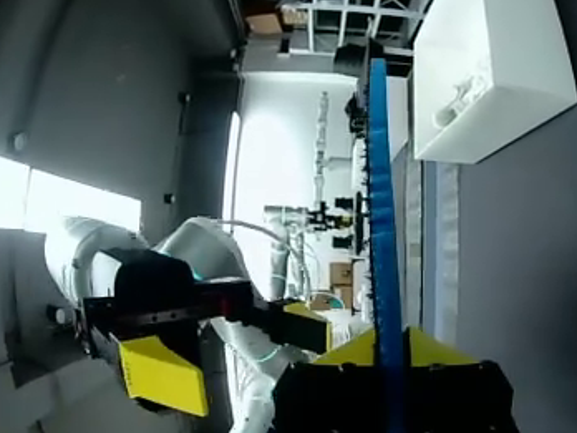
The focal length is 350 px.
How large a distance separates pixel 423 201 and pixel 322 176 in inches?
116.79

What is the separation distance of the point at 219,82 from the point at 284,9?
147.8 centimetres

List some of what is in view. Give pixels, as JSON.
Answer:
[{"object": "insole", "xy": [385, 259]}]

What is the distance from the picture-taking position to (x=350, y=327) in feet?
14.034

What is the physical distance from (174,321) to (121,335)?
3.9cm

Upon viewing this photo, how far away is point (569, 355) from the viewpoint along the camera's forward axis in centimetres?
33.0

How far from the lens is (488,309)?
59.9 centimetres

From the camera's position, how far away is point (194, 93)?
4.959m

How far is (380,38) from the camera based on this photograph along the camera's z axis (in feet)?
13.654

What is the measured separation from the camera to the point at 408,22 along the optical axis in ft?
12.743

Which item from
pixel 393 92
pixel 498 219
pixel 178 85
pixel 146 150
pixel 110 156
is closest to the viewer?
pixel 498 219

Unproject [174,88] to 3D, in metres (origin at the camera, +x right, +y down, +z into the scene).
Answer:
(-1.703, -1.719, 4.542)

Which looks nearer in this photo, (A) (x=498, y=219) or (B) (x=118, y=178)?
(A) (x=498, y=219)

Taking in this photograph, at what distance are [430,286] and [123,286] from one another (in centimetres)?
100.9

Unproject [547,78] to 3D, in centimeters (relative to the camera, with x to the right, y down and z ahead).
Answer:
(31.7, -17.9, 32.5)

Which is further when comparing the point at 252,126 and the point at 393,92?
the point at 252,126

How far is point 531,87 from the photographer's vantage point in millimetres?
327

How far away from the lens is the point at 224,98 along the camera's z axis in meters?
4.897
